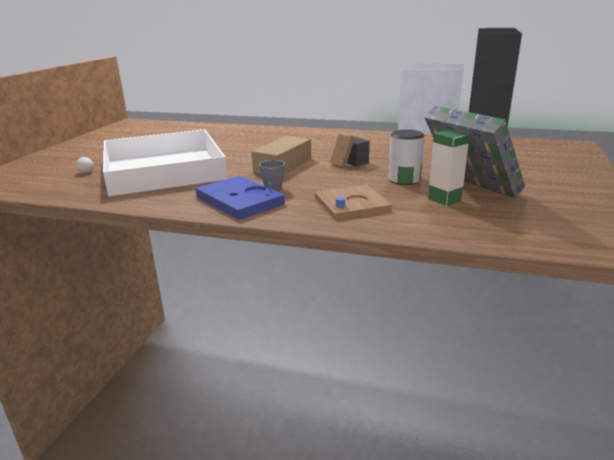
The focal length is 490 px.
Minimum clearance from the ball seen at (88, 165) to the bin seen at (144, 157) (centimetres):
3.2
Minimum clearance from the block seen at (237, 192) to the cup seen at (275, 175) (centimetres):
1.3
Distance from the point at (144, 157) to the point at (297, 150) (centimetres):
43.3
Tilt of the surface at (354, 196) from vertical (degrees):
81
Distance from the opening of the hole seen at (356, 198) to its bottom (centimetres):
0.5
